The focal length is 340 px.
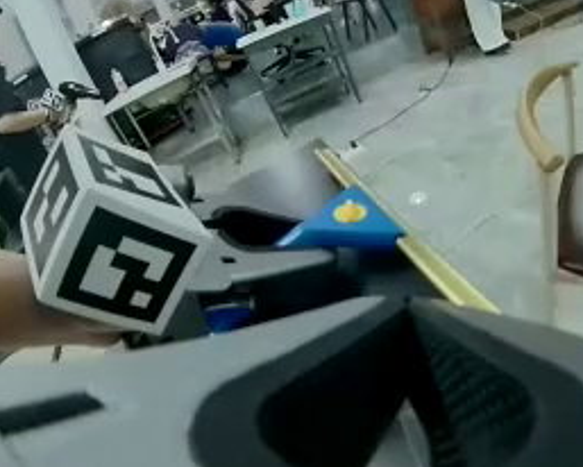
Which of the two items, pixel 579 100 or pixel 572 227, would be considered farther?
pixel 579 100

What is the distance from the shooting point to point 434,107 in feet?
6.456

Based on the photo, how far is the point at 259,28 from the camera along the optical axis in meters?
2.362

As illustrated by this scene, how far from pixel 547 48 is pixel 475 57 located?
2.018 feet

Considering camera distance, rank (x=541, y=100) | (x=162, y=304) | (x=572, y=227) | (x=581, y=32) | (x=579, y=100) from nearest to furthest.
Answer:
(x=162, y=304)
(x=572, y=227)
(x=579, y=100)
(x=541, y=100)
(x=581, y=32)

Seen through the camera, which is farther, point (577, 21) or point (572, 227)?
point (577, 21)

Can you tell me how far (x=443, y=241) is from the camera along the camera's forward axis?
1.256 meters

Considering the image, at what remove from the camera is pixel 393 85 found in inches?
99.05

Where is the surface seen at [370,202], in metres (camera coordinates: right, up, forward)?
(0.067, 0.025, 0.290)

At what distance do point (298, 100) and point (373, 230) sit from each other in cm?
279.8

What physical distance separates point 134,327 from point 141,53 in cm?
294.7

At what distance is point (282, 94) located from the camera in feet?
8.953

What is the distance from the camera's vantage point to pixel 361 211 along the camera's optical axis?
285 millimetres

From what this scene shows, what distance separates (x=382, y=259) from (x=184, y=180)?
0.155 m

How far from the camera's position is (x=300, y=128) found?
2648 millimetres

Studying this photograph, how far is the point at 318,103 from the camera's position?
284.6 cm

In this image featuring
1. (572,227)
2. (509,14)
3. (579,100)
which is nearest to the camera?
(572,227)

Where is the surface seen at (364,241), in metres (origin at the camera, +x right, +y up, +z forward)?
(0.056, -0.007, 0.272)

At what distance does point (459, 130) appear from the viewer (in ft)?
5.478

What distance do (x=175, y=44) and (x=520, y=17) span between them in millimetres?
3551

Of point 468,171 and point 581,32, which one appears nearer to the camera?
point 468,171

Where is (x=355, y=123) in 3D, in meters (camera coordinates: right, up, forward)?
(0.421, 0.763, 2.302)

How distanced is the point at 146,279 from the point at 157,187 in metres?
0.051
